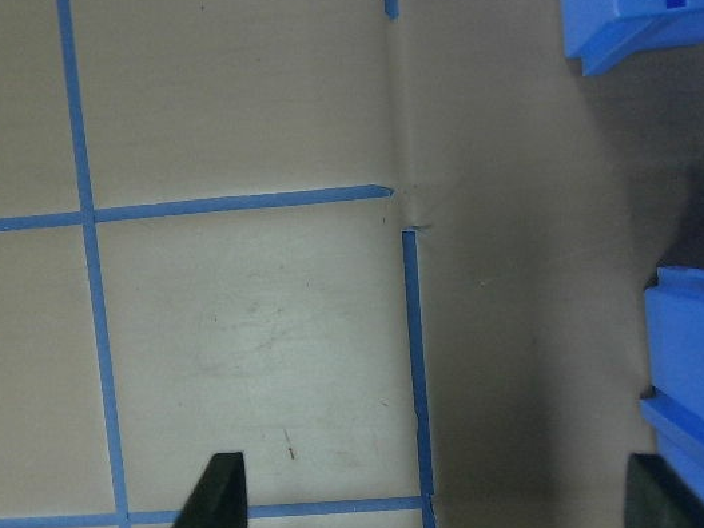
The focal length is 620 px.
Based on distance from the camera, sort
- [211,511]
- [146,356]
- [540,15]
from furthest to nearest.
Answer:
[146,356] > [540,15] > [211,511]

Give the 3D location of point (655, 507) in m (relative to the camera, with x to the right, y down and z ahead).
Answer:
(0.061, 0.049, 0.121)

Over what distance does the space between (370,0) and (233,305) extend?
0.246 metres

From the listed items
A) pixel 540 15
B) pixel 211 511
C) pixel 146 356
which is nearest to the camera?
pixel 211 511

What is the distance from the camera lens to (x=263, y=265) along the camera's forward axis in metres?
0.470

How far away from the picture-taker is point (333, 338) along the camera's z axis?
0.469 m

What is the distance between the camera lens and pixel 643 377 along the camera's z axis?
0.450 meters

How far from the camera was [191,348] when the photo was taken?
0.480m

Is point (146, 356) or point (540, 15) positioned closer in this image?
point (540, 15)

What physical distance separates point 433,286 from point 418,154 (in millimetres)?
98

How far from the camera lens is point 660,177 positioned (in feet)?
1.438

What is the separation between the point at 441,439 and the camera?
46.8cm

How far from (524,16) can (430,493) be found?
0.360 metres

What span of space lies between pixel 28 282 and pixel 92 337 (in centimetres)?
6.5

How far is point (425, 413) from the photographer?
467mm

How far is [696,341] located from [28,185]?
18.88 inches

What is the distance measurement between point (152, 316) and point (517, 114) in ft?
1.026

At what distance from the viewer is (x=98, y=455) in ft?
1.620

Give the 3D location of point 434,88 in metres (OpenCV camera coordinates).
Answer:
(0.060, -0.127, 0.448)

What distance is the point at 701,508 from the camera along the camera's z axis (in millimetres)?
113

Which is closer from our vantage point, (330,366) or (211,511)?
(211,511)

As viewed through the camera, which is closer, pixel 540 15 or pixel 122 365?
pixel 540 15

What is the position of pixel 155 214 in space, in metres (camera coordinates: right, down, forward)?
(-0.149, -0.037, 0.474)
